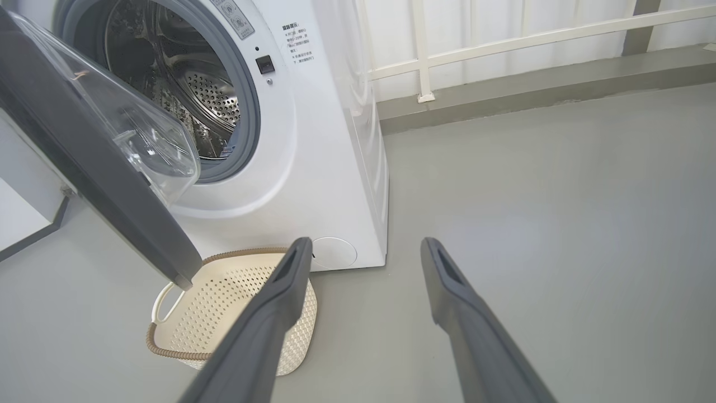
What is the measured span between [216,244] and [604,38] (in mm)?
1541

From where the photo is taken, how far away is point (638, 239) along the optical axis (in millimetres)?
512

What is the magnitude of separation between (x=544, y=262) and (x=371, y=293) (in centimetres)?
34.5

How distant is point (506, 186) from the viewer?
740mm

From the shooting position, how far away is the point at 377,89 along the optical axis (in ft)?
3.90

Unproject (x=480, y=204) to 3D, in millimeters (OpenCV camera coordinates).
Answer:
(321, 8, 710)

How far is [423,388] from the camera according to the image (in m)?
0.41

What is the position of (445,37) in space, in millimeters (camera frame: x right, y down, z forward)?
(347, -635, 1055)

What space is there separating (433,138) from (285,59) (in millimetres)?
824

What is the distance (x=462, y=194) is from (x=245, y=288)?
0.60m

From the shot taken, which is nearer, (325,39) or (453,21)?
(325,39)

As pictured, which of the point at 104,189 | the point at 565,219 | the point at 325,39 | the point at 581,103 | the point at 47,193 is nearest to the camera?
the point at 104,189

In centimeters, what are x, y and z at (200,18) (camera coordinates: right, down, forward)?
(-20.3, -23.7, 35.0)

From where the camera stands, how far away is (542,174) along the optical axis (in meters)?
0.74

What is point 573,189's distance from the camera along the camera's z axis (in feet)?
2.18

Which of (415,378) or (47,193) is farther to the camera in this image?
(47,193)

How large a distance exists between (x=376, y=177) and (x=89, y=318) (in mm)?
880

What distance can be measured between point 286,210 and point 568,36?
1218mm

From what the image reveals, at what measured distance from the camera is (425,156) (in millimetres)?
973

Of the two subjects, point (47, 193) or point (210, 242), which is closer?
point (210, 242)

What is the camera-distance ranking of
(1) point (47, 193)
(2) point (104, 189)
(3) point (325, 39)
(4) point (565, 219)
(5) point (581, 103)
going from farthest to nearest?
(1) point (47, 193)
(5) point (581, 103)
(4) point (565, 219)
(3) point (325, 39)
(2) point (104, 189)

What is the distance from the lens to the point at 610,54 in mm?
1059

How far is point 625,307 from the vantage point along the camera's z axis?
1.389ft
